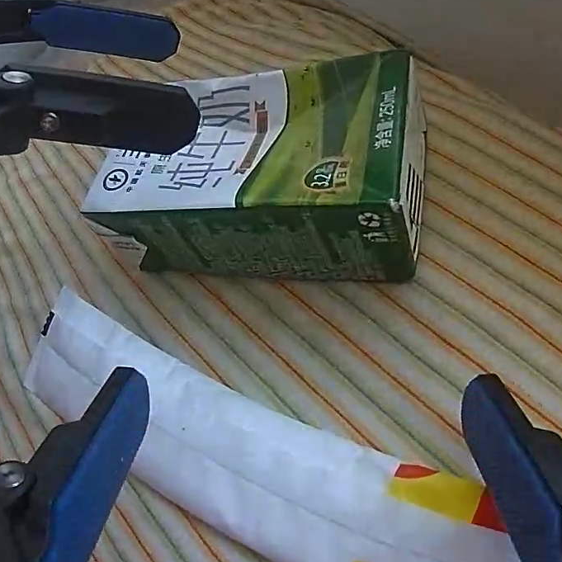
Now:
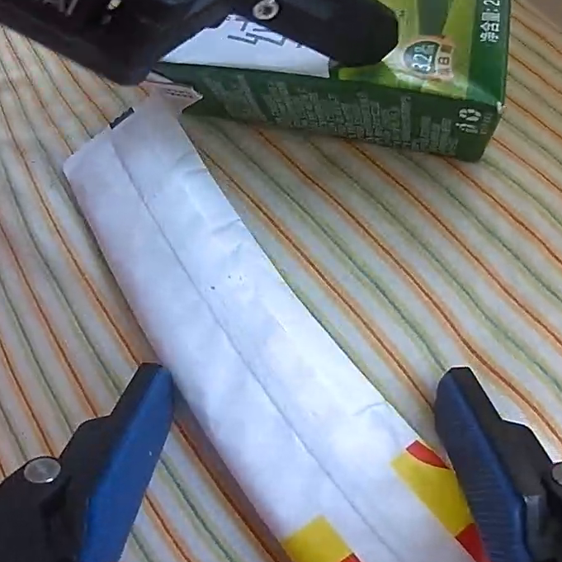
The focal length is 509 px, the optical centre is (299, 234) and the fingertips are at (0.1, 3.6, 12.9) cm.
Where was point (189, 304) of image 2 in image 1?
[156, 439]
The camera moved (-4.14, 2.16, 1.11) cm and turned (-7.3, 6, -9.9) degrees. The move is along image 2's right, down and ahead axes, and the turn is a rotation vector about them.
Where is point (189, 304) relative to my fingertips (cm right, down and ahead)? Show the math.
Match in image 1: (156, 439)
Lens distortion: too large to triangulate
Depth by eye ≈ 13.0 cm
Right of the camera = (x − centre x) × depth ÷ focal length = (189 − 299) × 13.0 ÷ 509 = -2.8 cm
Down from the camera = (y − centre y) × depth ÷ focal length = (304 − 234) × 13.0 ÷ 509 = 1.8 cm
From the fingertips = (right, down, depth) − fingertips = (-2.8, 1.8, 13.0) − (0.1, 3.6, 12.9) = (-2.9, -1.8, 0.1) cm
Between the fingers? maybe
